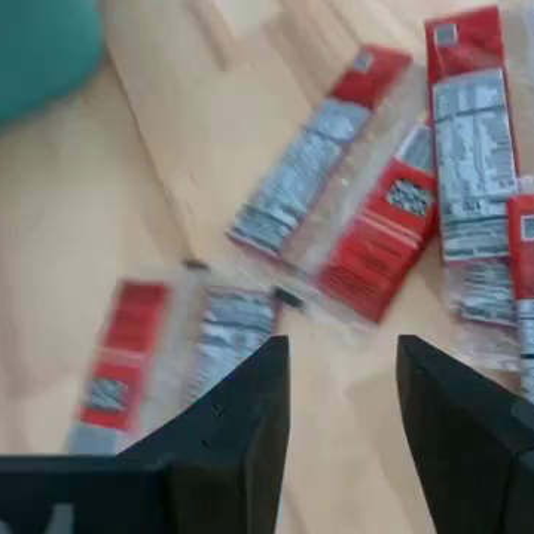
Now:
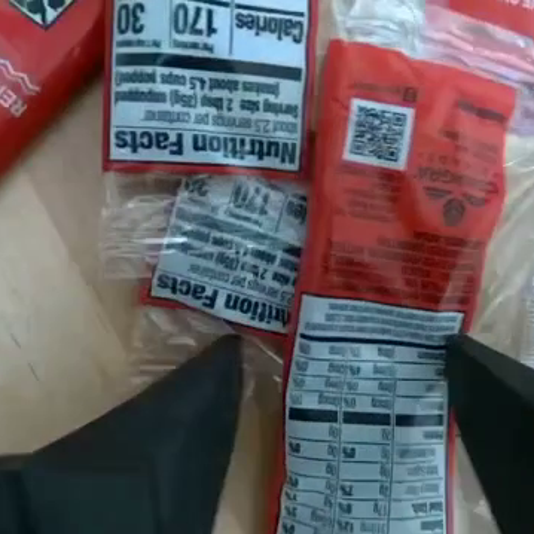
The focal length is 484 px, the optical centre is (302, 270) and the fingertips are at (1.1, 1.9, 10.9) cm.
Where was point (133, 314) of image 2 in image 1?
[460, 326]
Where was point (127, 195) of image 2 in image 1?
[453, 275]
